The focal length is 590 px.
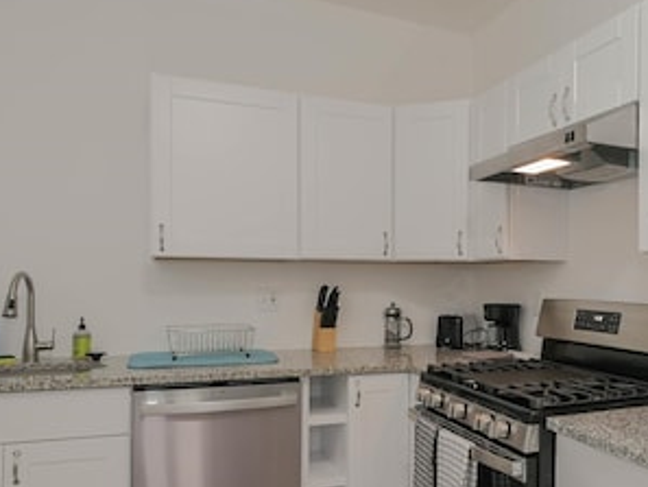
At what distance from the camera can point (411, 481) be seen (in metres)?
2.67

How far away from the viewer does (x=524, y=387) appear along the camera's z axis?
6.36 ft

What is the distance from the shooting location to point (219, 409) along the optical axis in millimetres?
2505

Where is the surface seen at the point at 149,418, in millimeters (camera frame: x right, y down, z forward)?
(-656, 693, 2470)

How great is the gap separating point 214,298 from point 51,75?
1.25 metres

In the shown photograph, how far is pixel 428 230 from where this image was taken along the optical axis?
3.00 metres

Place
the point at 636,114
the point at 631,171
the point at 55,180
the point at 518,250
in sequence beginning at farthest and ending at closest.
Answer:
the point at 55,180, the point at 518,250, the point at 631,171, the point at 636,114

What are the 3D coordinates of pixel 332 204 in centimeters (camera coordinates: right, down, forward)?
(7, -19, 304)

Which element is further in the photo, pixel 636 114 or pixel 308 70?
pixel 308 70

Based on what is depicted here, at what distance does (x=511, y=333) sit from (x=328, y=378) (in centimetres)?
99

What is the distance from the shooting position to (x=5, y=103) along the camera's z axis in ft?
10.2

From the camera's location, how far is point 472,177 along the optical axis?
2.55 m

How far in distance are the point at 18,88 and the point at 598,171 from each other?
2618 millimetres

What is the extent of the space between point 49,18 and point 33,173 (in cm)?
72

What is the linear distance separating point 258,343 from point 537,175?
170 centimetres

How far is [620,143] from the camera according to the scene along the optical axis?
1873mm

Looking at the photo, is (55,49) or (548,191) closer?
(548,191)

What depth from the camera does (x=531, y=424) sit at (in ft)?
5.36

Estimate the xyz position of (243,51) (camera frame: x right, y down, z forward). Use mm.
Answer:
(-380, -993, 3349)

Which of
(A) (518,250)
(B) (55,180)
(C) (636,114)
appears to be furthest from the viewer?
(B) (55,180)

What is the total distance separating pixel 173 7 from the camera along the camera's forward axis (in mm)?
3284

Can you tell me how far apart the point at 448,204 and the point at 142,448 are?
1742 millimetres
